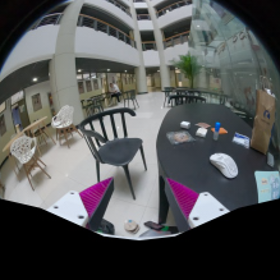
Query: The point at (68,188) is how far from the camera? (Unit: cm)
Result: 121.6 cm
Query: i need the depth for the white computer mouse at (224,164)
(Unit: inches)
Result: 10.3 in
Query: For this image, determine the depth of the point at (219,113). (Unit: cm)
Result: 78.5 cm
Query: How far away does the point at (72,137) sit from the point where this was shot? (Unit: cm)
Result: 285.0 cm
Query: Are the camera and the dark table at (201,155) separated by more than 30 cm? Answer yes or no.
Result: yes
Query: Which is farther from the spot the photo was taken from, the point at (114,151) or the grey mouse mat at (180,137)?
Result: the point at (114,151)
